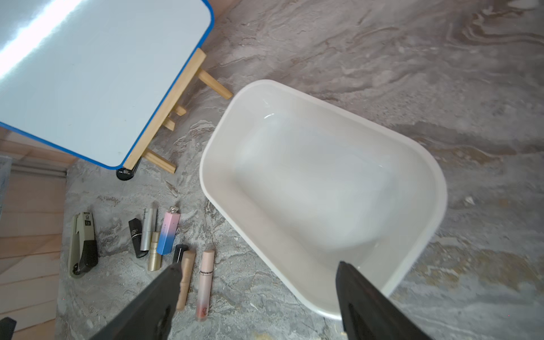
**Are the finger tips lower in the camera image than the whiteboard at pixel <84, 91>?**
yes

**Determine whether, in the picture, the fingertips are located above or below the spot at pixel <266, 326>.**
above

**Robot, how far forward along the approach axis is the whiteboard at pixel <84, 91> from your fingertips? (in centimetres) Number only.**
22.5

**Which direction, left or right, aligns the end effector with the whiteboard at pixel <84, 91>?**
left

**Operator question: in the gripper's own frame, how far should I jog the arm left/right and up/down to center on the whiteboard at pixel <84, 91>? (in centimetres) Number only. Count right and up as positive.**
(-26.1, 5.8)

